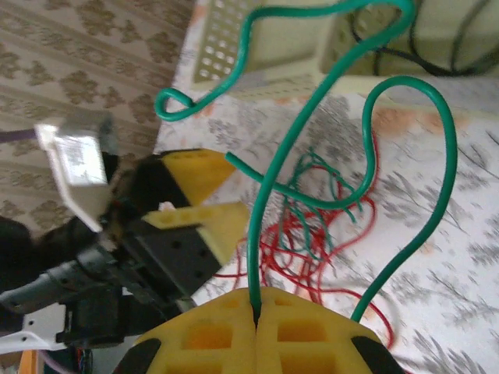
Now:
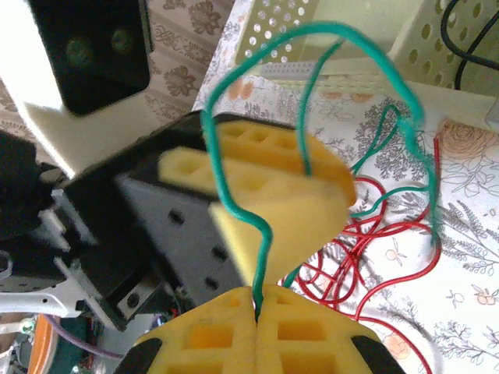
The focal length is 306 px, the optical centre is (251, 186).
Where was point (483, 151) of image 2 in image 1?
[406, 128]
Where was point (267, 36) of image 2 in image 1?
[220, 56]
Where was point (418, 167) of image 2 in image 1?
[359, 149]
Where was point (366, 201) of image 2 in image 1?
[324, 185]
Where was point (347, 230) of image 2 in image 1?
[310, 215]
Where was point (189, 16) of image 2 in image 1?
[146, 47]
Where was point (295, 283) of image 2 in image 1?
[272, 273]
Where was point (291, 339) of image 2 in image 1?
on the gripper
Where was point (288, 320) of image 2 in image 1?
on the gripper
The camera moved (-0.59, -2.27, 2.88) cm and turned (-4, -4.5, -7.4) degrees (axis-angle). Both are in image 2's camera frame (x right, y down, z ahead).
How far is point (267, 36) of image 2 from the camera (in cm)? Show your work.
Match in image 1: (220, 56)
Lens distortion: small
Corrected for the turn = (220, 56) rotated by (4, 4.5, 7.4) degrees = (262, 29)
Shift in y = 29 - 36 = -7 px, too small to triangulate
Estimated depth: about 34.7 cm
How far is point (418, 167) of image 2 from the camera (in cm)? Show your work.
Match in image 1: (359, 149)
Lens distortion: small
Corrected for the turn = (359, 149) rotated by (4, 4.5, 7.4) degrees = (393, 142)
Shift in x = 393 - 418 = -25 px
Pixels from centre = 393 - 251 = 142 px
Depth = (focal length * move right - pixels from centre * move ahead) / shift = (306 * (-0.59) - 142 * 2.88) / (-25) = (-180.54 - 408.96) / (-25) = -589.5 / (-25) = 23.6 cm
